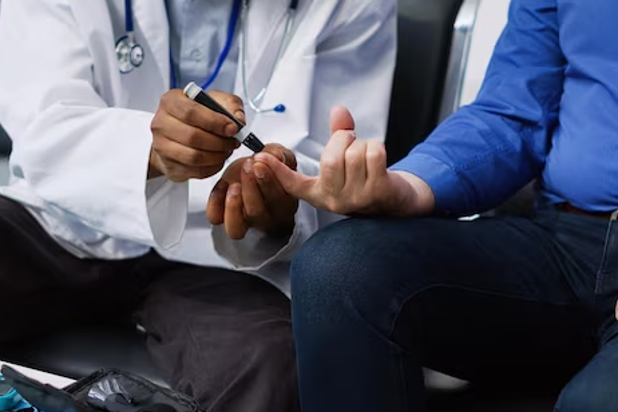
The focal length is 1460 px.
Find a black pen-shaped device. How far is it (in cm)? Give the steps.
Pixel: (220, 109)
Edge pixels: (186, 86), (262, 150)
Apparent size = sqrt((262 - 186)^2 + (150 - 86)^2) = 99 px
Physical size ≈ 10.0 cm
Depth = focal length * physical size / apparent size = 1460 * 10.0 / 99 = 147.5 cm
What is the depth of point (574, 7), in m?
1.59
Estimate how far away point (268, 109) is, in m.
1.76
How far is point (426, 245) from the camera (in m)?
1.42
